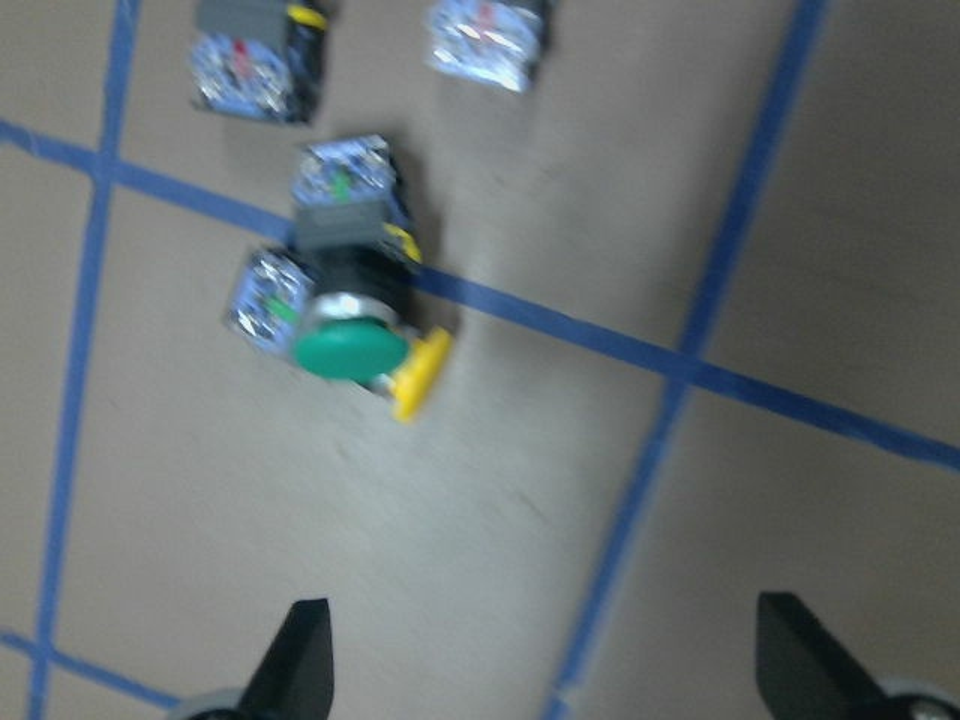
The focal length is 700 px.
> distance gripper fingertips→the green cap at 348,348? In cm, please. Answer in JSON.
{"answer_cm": 12.8}
